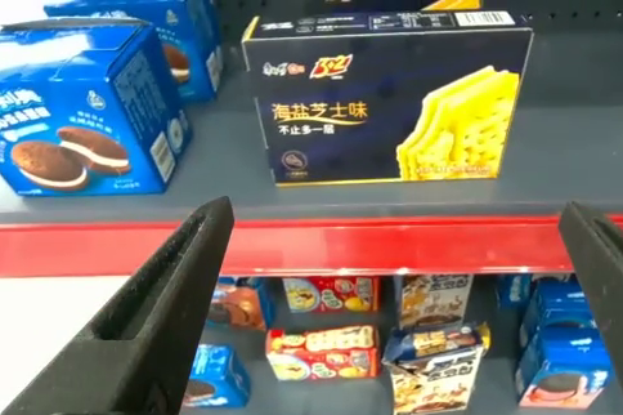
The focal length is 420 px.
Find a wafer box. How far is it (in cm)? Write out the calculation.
Location: (386, 88)
Edges: (255, 100), (516, 94)
Size in the image = sqrt((516 - 255)**2 + (100 - 94)**2) = 261 px
Physical size ~ 15.6 cm
Distance = focal length * physical size / size in the image = 420 * 15.6 / 261 = 25.1 cm
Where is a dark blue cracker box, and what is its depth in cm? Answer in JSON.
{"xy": [67, 107], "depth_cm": 24.7}
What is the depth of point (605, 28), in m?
0.460
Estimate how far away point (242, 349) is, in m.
0.636
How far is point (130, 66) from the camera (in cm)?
25.5
